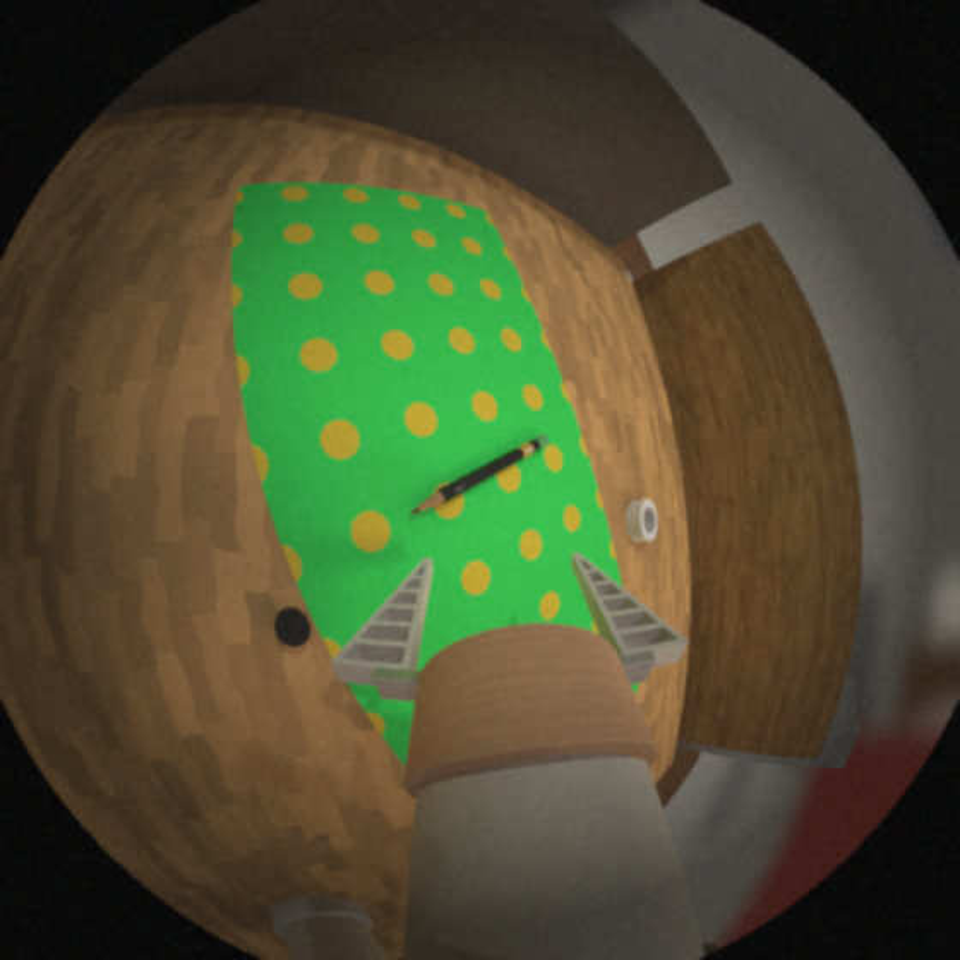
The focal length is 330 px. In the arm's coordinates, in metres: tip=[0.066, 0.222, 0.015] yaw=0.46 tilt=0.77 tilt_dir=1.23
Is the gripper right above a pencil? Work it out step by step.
Pencil: at (482, 474)
Spot straight below the gripper: (466, 559)
Error right in the image ≈ 0.008 m
Error up in the image ≈ 0.057 m
Image right, in the arm's axes = (cos(yaw), sin(yaw)) = (cos(0.46), sin(0.46)) = (0.896, 0.444)
Image up, in the arm's axes = (-sin(yaw), cos(yaw)) = (-0.444, 0.896)
Move = error right × image right + error up × image up = 0.008 × (0.896, 0.444) + 0.057 × (-0.444, 0.896) = (-0.018, 0.055) m
Goal = tip + move = (0.066, 0.222) + (-0.018, 0.055) = (0.048, 0.277) m
Length of the move = √((-0.018)² + 0.055²) = 0.058 m
Lined up (within 0.02 m)? 0.058 ≥ 0.02, so no
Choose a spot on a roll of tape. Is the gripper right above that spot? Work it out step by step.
Roll of tape: at (635, 520)
Spot straight below the gripper: (466, 559)
Error right in the image ≈ 0.215 m
Error up in the image ≈ 0.023 m
Image right, in the arm's axes = (cos(yaw), sin(yaw)) = (cos(0.46), sin(0.46)) = (0.896, 0.444)
Image up, in the arm's axes = (-sin(yaw), cos(yaw)) = (-0.444, 0.896)
Move = error right × image right + error up × image up = 0.215 × (0.896, 0.444) + 0.023 × (-0.444, 0.896) = (0.182, 0.116) m
Goal = tip + move = (0.066, 0.222) + (0.182, 0.116) = (0.248, 0.338) m
Length of the move = √(0.182² + 0.116²) = 0.216 m
Lined up (within 0.02 m)? 0.216 ≥ 0.02, so no
